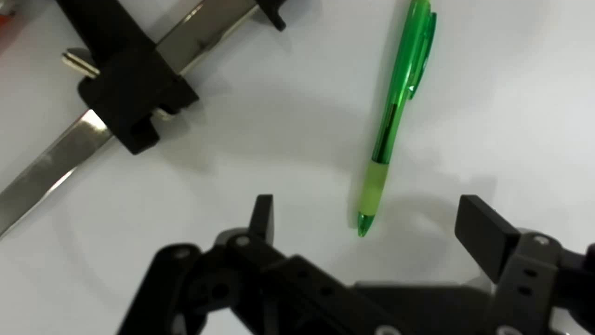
Operator: Checking: how far is the pen located at (401, 89) from my camera right now, in cm? No need to be exact.
Robot: 16 cm
Operator: Checking: how far is the surface at (9, 180) from my camera right now, in cm? No need to be exact.
Robot: 20 cm
Operator: Checking: how far is the surface at (466, 164) from my camera right now, in cm? No need to be exact.
Robot: 18 cm
Operator: Checking: how far is the surface at (23, 150) from my camera right now, in cm? No need to be exact.
Robot: 19 cm
Operator: Checking: how far is the surface at (82, 89) from my camera right now, in cm? No need to be exact.
Robot: 16 cm
Operator: Checking: how far is the surface at (323, 33) from my camera right now, in cm? No need to be exact.
Robot: 16 cm
Operator: What's the distance to the surface at (364, 95) from the camera position, in cm? No need to be exact.
Robot: 17 cm
